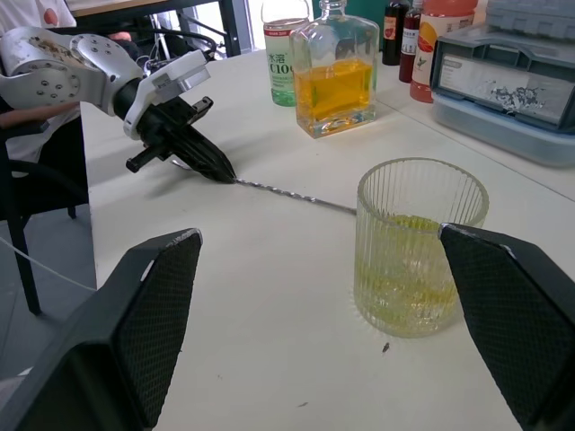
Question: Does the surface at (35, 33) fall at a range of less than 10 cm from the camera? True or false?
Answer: False.

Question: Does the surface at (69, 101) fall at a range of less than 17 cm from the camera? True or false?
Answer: False.

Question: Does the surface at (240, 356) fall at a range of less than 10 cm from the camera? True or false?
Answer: False.

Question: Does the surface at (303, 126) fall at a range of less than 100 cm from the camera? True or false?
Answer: True.

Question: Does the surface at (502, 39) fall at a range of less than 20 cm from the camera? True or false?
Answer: False.

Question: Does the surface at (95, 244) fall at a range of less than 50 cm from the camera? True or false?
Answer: True.

